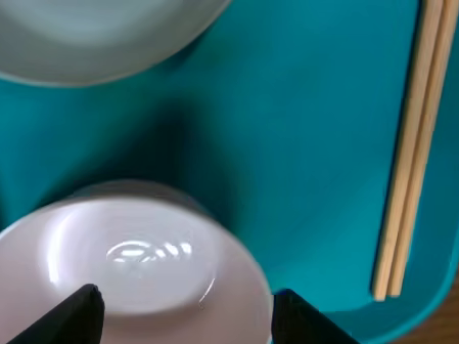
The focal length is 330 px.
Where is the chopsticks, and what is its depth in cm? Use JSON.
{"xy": [414, 154], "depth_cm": 15.7}
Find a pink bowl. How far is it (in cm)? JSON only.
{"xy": [117, 276], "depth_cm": 16.2}
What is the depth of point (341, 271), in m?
0.18
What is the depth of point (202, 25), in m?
0.13
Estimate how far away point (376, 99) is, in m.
0.15
